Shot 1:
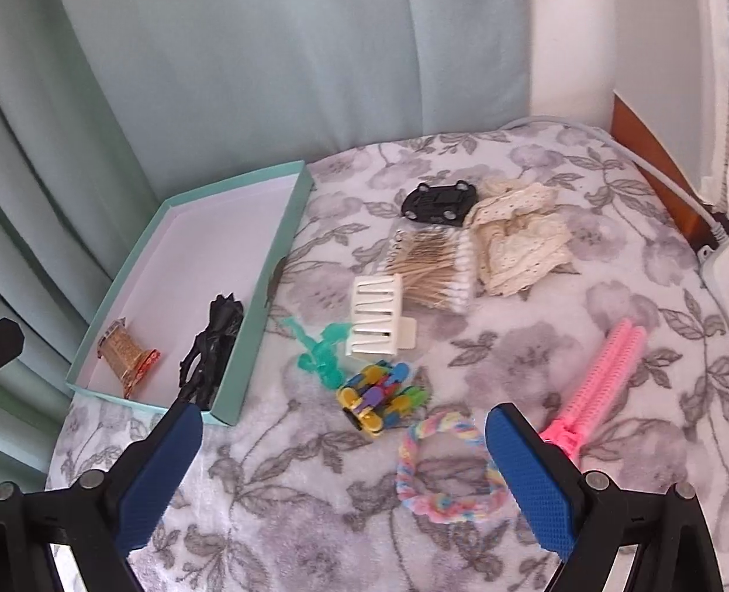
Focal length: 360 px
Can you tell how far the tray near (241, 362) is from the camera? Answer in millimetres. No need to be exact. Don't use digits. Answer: two hundred fifty-one millimetres
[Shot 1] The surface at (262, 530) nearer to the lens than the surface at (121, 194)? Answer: yes
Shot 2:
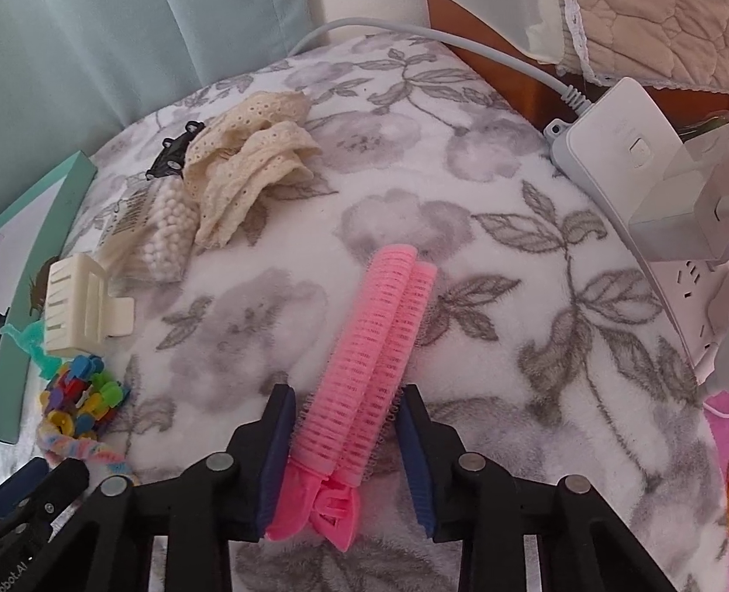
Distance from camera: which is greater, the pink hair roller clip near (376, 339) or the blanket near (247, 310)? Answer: the blanket
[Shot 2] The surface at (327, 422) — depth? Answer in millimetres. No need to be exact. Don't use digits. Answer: one hundred six millimetres
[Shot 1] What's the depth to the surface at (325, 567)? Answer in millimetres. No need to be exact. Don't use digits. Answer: one hundred sixty-four millimetres
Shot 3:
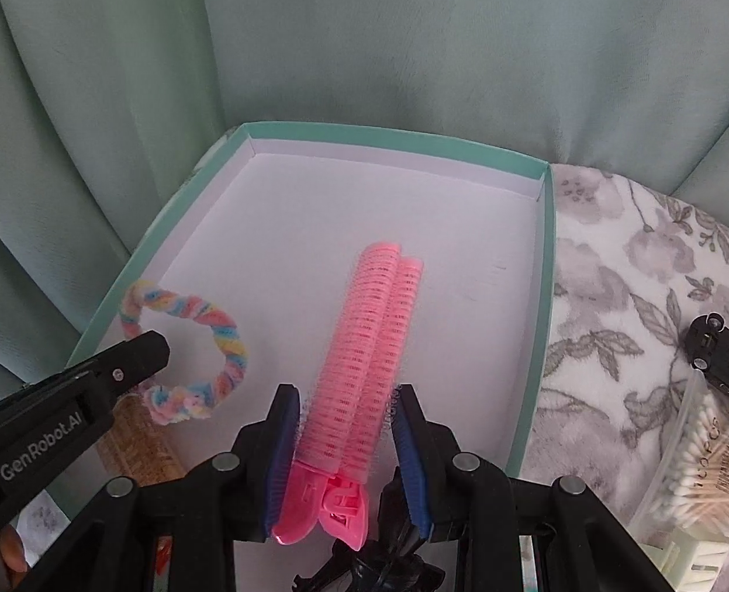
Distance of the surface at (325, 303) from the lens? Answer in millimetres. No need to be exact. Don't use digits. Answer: one hundred ninety-three millimetres
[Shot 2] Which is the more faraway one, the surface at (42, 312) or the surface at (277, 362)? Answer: the surface at (42, 312)
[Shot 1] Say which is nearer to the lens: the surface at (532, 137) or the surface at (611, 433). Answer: the surface at (611, 433)
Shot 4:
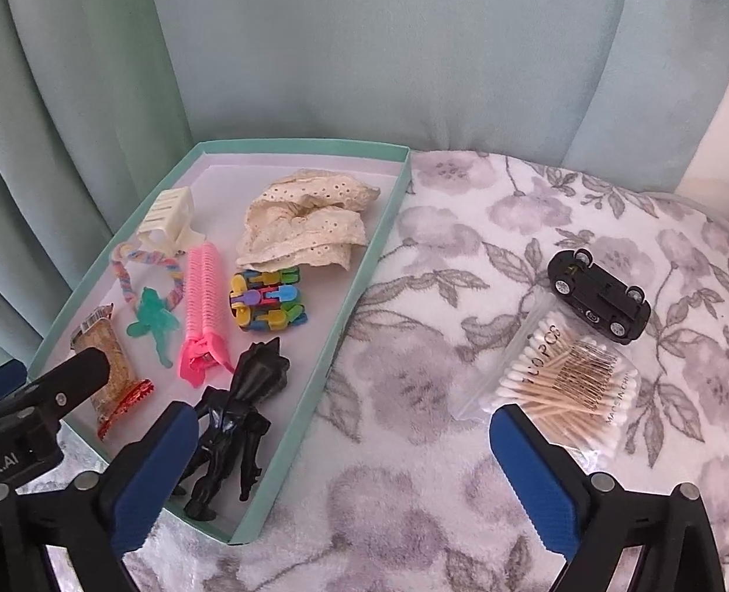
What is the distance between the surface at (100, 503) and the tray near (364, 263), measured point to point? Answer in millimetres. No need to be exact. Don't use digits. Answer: one hundred eighty-two millimetres
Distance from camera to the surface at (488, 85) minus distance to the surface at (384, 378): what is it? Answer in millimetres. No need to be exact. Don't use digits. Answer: forty millimetres
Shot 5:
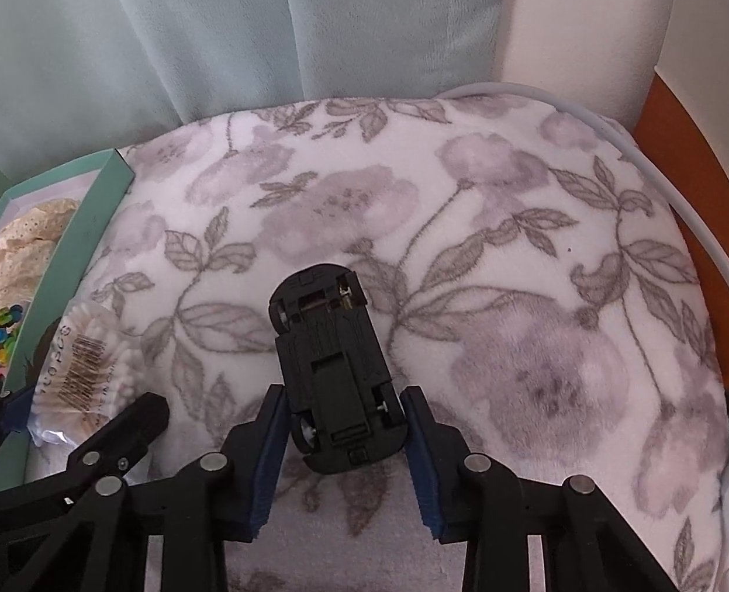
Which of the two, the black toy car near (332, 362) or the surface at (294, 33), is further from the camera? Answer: the surface at (294, 33)
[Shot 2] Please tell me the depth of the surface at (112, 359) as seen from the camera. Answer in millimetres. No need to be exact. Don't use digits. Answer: one hundred sixty-two millimetres
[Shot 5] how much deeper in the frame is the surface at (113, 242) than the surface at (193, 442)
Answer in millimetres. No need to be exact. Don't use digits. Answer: sixty-eight millimetres
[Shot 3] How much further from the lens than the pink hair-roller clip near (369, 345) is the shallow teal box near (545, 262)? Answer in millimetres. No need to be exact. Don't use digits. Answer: fifty-three millimetres
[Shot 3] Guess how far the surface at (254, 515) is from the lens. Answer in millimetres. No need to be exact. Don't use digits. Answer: sixty-two millimetres
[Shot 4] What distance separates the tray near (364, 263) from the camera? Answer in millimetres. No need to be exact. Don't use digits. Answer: two hundred twelve millimetres
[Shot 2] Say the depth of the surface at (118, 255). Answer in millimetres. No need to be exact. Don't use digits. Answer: one hundred seventy-one millimetres
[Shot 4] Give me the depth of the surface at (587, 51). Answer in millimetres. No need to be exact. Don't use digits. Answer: one hundred eighty millimetres
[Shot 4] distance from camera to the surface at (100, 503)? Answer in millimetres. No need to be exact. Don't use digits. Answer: fifty-one millimetres
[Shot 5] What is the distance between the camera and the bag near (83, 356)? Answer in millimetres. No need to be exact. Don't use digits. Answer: one hundred twenty-six millimetres
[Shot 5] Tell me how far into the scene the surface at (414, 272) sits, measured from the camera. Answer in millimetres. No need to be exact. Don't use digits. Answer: one hundred fifty-five millimetres
